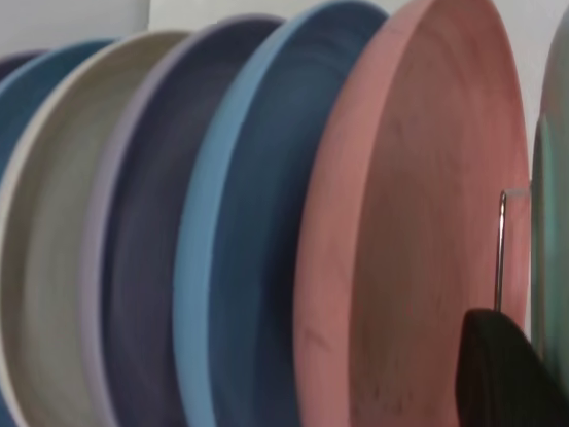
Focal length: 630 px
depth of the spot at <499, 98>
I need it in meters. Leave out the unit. 0.263
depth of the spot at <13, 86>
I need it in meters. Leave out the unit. 0.243
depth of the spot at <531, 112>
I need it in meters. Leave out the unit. 0.322
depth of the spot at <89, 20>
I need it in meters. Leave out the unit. 0.474
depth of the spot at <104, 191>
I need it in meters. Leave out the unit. 0.191
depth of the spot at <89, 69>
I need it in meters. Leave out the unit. 0.230
